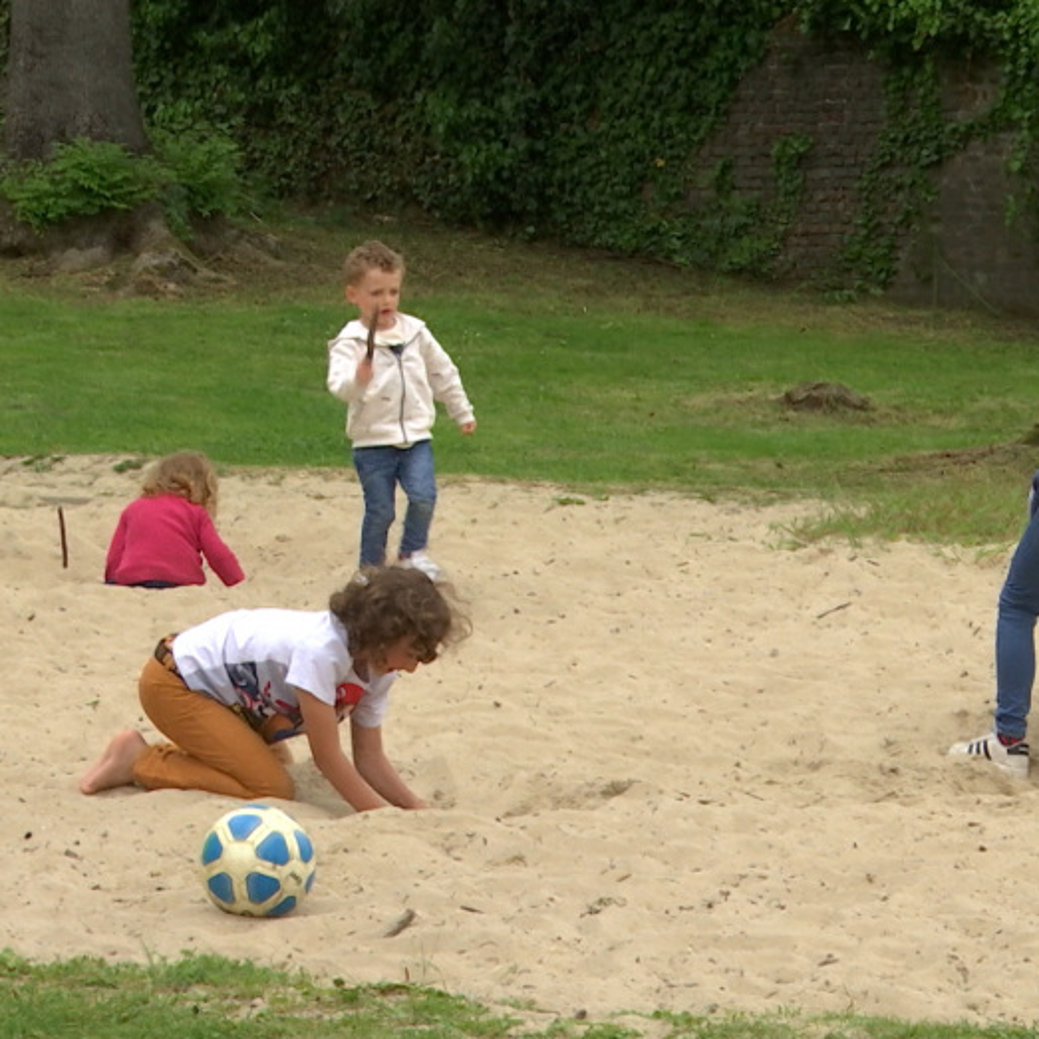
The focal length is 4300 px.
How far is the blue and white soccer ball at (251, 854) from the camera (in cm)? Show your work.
Edges: (200, 860), (315, 860)
Actual size ~ 29.6 cm
Apparent size = 315 - 200 = 115 px
Depth = focal length * actual size / apparent size = 4300 * 29.6 / 115 = 1106.8 cm
